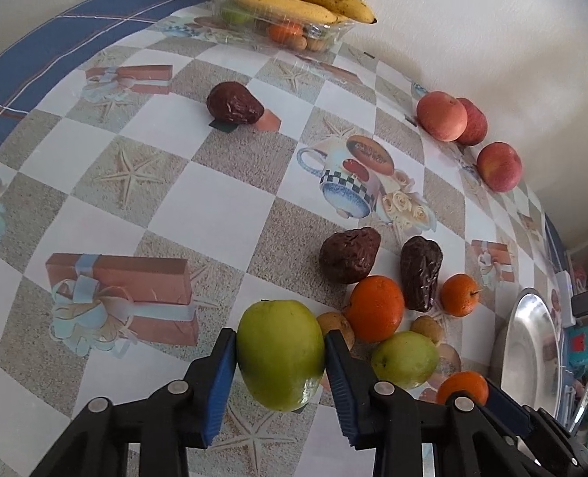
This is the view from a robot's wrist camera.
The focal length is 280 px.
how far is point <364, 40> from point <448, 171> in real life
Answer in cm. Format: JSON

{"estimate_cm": 27.4}

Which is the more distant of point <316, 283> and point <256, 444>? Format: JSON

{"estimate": "point <316, 283>"}

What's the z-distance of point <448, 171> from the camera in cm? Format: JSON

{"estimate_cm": 28.9}

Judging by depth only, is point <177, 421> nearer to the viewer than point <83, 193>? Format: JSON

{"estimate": true}

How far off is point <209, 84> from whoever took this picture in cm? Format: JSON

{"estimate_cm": 21.5}

